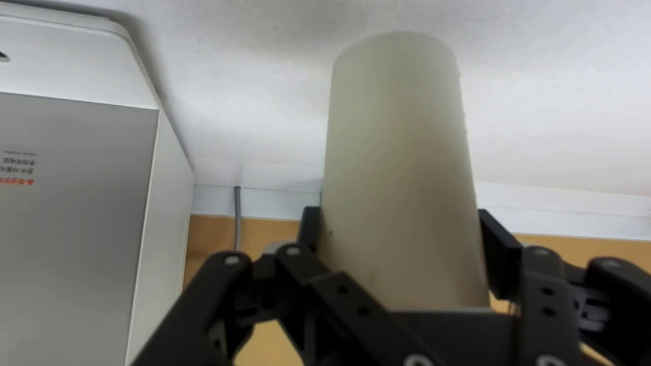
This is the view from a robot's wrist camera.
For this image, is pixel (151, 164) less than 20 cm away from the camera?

No.

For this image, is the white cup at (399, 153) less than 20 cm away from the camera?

Yes.

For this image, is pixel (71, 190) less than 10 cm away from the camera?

No.

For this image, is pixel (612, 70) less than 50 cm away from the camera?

Yes.

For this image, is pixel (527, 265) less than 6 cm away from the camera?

No.

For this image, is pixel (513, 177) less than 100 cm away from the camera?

Yes.

